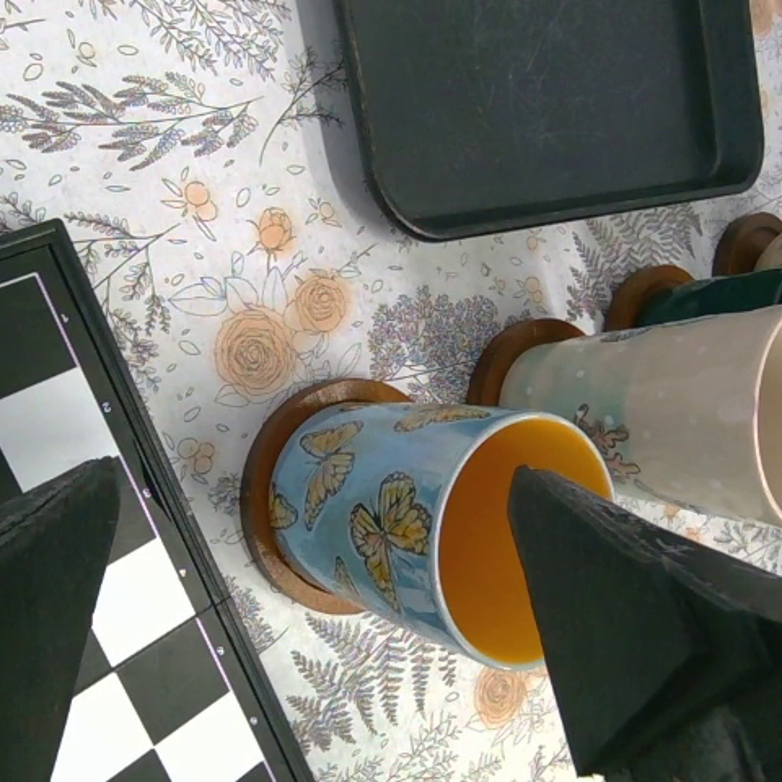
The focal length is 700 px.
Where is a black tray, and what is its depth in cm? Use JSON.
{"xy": [554, 109], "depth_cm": 40.7}
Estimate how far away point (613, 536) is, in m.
0.105
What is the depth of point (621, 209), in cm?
40.2
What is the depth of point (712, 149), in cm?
49.1
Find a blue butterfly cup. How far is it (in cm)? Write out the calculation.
Location: (391, 471)
Endpoints: (385, 616), (474, 407)
Size in the image = √((474 − 385)² + (616 − 407)²) = 227 px
Real size ≈ 7.6 cm
Depth = focal length × real size ÷ size in the image = 700 × 7.6 ÷ 227 = 23.4 cm
